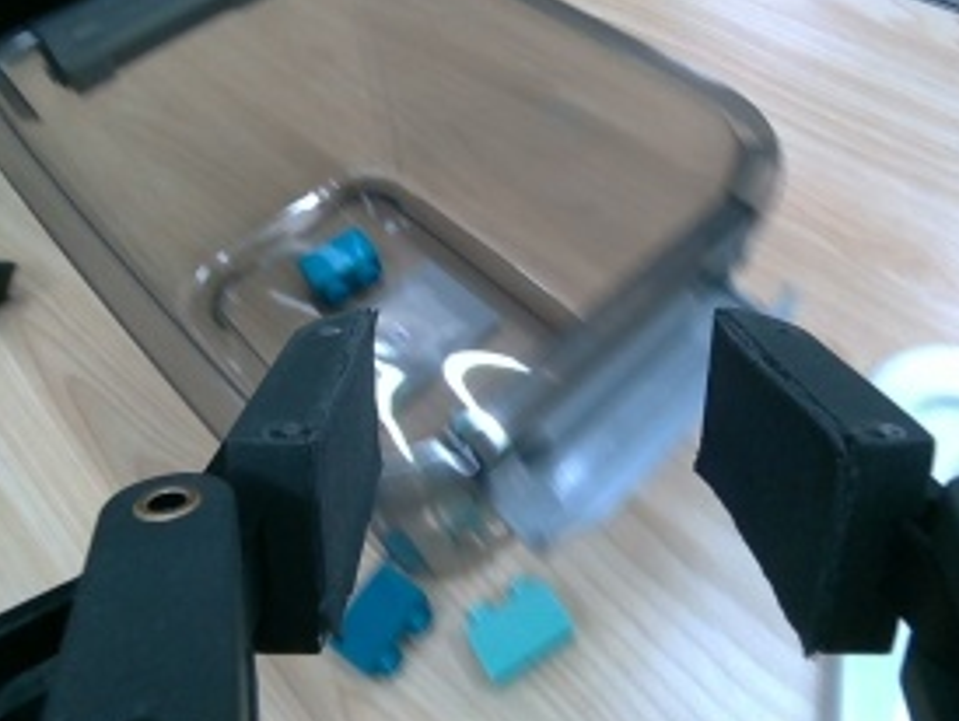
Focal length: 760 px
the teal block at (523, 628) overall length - 3.0 centimeters
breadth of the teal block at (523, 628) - 2.1 centimeters
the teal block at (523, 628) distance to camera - 24.2 centimeters
